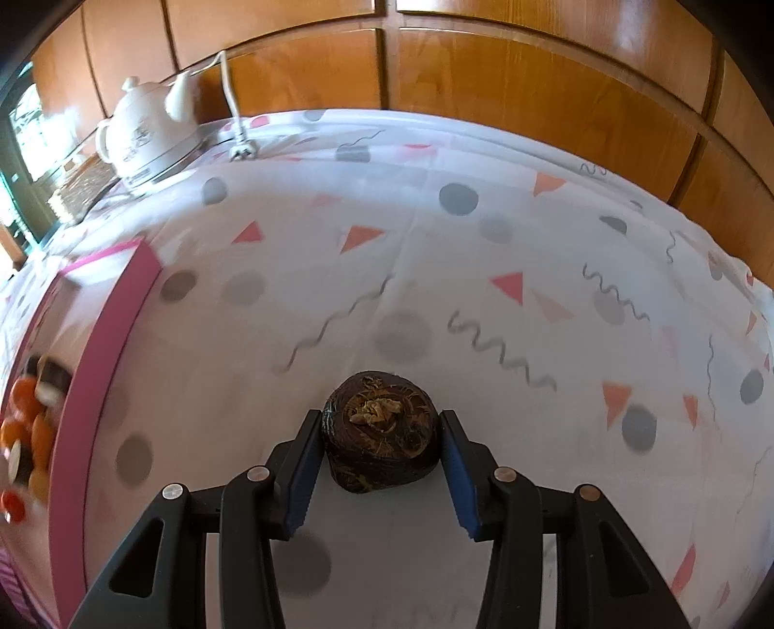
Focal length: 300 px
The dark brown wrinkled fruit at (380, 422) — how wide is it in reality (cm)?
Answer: 4.3 cm.
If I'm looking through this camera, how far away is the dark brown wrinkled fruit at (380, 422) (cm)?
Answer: 10.0 cm.
